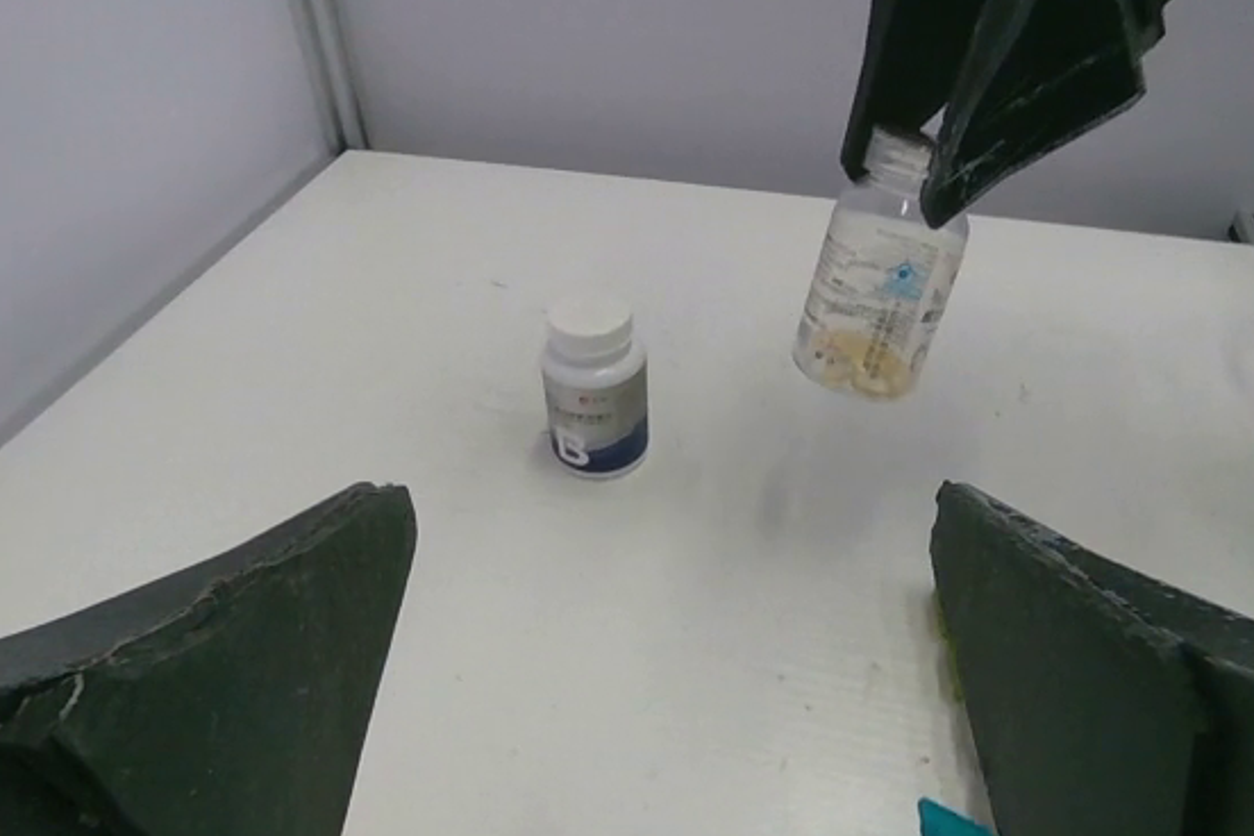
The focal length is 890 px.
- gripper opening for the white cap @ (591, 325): 3.8cm.
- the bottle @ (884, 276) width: 4.9cm.
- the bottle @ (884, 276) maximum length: 9.5cm.
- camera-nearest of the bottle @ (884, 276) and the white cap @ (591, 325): The bottle.
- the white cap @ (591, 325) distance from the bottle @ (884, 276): 14.2cm.
